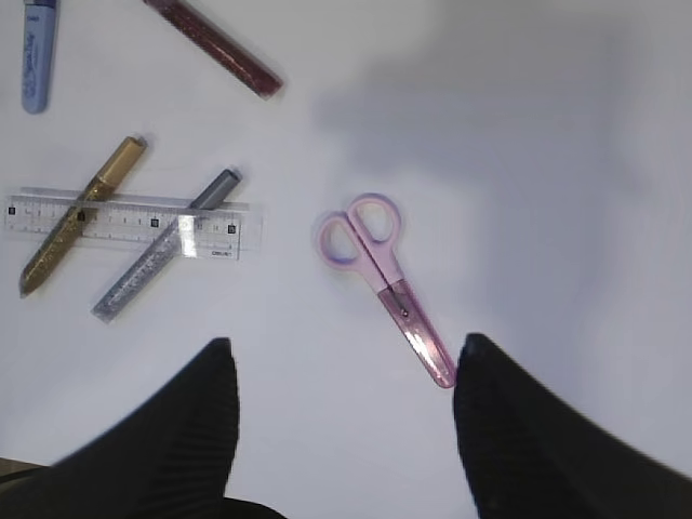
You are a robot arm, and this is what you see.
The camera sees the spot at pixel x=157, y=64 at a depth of 33.8 cm.
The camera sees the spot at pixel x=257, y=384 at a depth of 34.0 cm.
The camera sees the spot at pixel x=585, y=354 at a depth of 30.2 cm.
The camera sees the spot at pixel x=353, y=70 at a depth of 31.6 cm.
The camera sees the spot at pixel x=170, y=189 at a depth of 34.2 cm.
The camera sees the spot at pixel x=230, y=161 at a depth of 33.3 cm.
